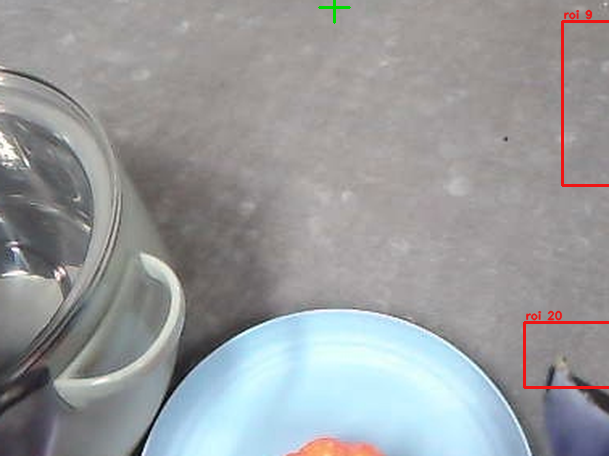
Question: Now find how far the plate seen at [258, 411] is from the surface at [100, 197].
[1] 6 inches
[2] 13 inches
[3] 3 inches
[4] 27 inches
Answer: 1

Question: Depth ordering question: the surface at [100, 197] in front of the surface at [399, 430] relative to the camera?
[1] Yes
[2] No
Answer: 1

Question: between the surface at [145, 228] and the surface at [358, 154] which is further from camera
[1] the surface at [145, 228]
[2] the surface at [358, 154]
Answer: 2

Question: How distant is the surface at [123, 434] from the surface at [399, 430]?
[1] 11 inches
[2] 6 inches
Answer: 2

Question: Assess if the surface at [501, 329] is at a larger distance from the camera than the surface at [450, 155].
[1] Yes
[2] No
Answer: 2

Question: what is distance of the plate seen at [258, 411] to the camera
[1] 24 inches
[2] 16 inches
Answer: 2

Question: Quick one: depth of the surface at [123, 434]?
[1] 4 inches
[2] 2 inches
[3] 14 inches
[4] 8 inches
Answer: 3

